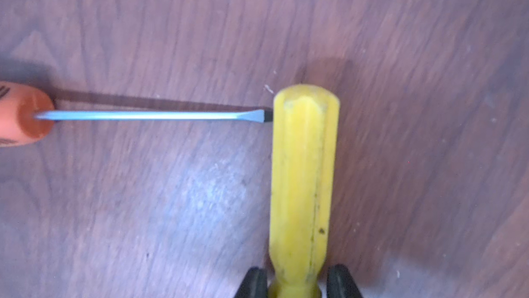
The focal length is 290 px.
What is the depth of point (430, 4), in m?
0.082
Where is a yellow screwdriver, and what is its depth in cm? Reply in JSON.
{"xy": [306, 107], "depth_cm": 7.5}
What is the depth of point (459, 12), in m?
0.082
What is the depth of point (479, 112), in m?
0.087
